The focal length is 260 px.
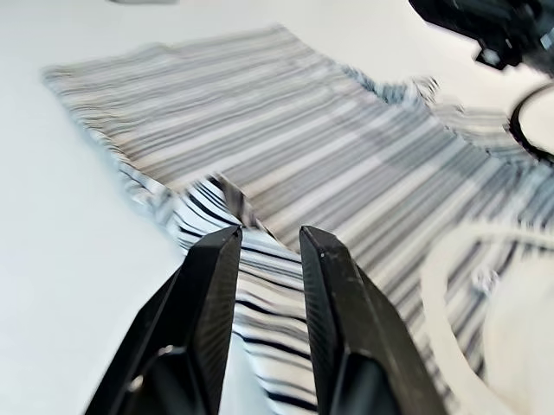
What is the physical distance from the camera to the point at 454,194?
23.6 centimetres

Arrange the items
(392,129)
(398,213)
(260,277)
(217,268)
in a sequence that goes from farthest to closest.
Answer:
(392,129) > (398,213) > (260,277) > (217,268)

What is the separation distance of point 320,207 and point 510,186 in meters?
0.19

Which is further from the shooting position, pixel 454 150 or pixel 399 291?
pixel 454 150

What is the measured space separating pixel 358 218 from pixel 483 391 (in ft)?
0.41

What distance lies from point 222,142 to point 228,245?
0.18 metres

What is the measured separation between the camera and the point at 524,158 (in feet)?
0.92

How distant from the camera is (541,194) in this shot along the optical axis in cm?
24.8

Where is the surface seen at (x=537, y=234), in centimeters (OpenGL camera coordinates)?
(21.5, -1.1, -21.6)

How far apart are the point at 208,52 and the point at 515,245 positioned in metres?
0.39

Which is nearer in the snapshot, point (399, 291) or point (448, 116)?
point (399, 291)

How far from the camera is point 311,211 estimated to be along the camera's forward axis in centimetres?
20.3

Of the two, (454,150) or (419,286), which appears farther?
(454,150)

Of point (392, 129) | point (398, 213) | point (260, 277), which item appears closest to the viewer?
point (260, 277)

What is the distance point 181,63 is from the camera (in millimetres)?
318

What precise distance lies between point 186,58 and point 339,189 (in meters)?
0.27

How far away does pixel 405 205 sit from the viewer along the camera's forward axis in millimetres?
220

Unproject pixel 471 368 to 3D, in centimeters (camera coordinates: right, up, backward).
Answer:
(11.1, -8.5, -15.0)

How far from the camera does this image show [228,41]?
37.0 cm

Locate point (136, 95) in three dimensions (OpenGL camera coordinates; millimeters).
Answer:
(-144, 128, -265)

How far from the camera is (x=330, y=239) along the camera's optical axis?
0.268ft

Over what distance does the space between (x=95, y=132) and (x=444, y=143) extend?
1.115 feet

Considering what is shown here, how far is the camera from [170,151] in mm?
222
